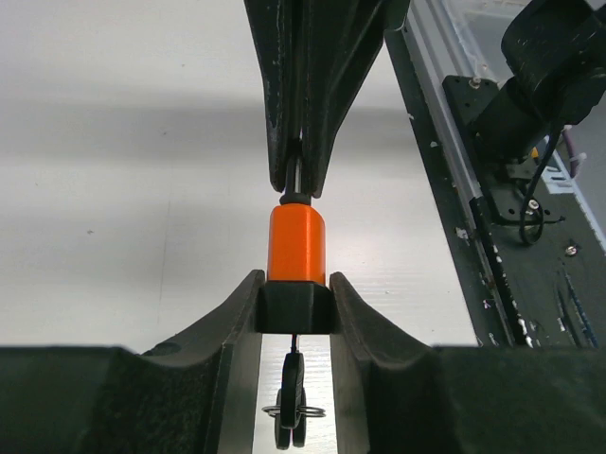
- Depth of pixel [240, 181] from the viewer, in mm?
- I'd estimate 323mm.
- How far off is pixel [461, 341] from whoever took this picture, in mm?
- It's roughly 287mm from the lens.
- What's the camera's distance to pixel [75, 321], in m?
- About 0.25m.
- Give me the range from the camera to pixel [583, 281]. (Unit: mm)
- About 328mm from the camera.
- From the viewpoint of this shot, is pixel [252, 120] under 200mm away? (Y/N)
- N.
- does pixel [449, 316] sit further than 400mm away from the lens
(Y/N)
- N.
